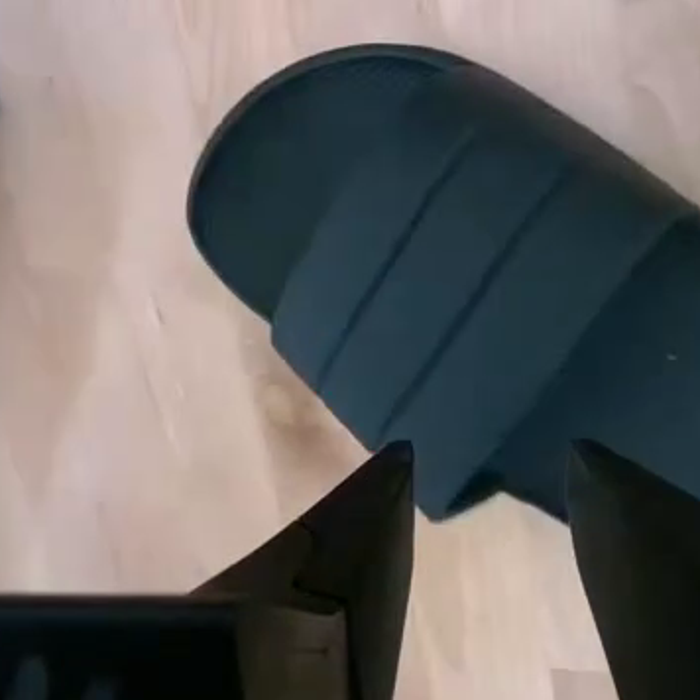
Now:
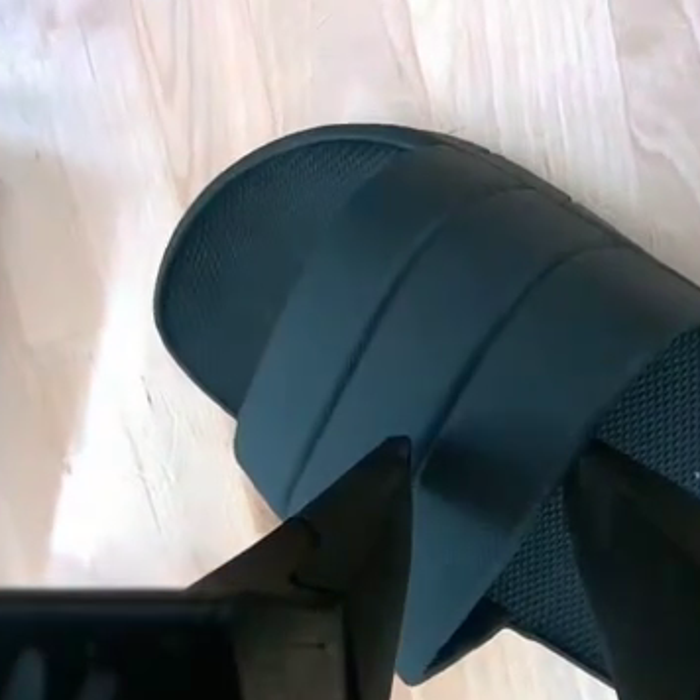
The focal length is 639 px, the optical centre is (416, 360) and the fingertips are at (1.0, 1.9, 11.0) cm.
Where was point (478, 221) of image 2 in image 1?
[505, 125]
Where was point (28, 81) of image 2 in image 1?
[42, 5]
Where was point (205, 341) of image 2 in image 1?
[238, 248]
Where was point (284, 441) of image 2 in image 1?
[320, 332]
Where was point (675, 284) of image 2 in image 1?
[661, 183]
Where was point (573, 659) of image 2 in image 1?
[560, 520]
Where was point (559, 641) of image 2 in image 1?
[549, 505]
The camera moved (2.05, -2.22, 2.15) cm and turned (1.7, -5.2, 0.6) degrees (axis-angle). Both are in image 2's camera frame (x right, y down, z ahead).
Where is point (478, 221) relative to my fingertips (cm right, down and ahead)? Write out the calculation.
Same point in image 1: (505, 125)
Lens distortion: small
Corrected for the turn = (505, 125) rotated by (-1.7, 5.2, -0.6) degrees = (561, 141)
Disparity in x = 561 − 478 = 83 px
Pixels from centre = 561 − 416 = 145 px
Depth = (focal length × move right − pixels from centre × move ahead) ÷ disparity = (639 × 2.05 − 145 × 2.15) ÷ 83 = (1309.95 − 311.75) ÷ 83 = 998.2 ÷ 83 = 12.0 cm
Right of the camera = (x − centre x) × depth ÷ focal length = (478 − 416) × 12.0 ÷ 639 = 1.2 cm
Down from the camera = (y − centre y) × depth ÷ focal length = (221 − 360) × 12.0 ÷ 639 = -2.6 cm
From the fingertips = (right, down, depth) − fingertips = (1.2, -2.6, 12.0) − (1.0, 1.9, 11.0) = (0.2, -4.5, 1.0) cm
Between the fingers? no
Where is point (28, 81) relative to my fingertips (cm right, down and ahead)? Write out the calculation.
Same point in image 1: (42, 5)
Lens distortion: small
Corrected for the turn = (42, 5) rotated by (-1.7, 5.2, -0.6) degrees = (118, 48)
Disparity in x = 118 − 28 = 90 px
Pixels from centre = 118 − 416 = -298 px
Depth = (focal length × move right − pixels from centre × move ahead) ÷ disparity = (639 × 2.05 − (-298) × 2.15) ÷ 90 = (1309.95 − (-640.7)) ÷ 90 = 1950.65 ÷ 90 = 21.7 cm
Right of the camera ≈ -13.4 cm
Down from the camera ≈ -9.6 cm
From the fingertips = (right, down, depth) − fingertips = (-13.4, -9.6, 21.7) − (1.0, 1.9, 11.0) = (-14.4, -11.5, 10.7) cm
Between the fingers? no
